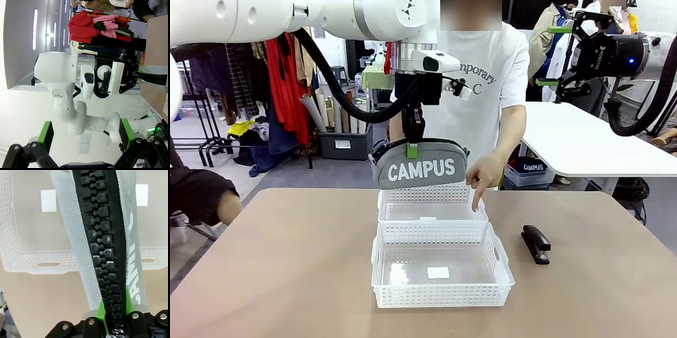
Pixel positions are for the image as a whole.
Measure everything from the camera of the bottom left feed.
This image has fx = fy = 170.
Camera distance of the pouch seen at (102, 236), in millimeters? The pouch seen at (102, 236) sits about 93mm away.
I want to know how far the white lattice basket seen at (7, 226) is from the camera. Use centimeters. It's 37.7cm away.
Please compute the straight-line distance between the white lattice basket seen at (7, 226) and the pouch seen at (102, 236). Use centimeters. Estimated: 34.6cm.
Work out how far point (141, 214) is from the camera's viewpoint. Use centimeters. 38.0cm.
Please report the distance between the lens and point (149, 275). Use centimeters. Approximately 44.8cm.
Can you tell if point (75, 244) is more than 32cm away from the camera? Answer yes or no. No.
